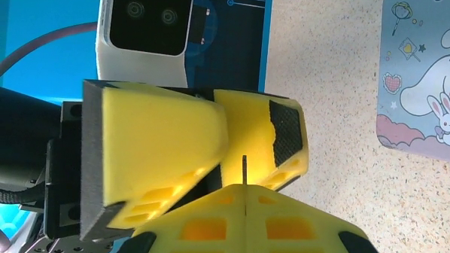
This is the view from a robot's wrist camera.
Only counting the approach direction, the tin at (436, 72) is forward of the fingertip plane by 4.2in.
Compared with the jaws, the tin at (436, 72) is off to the right.
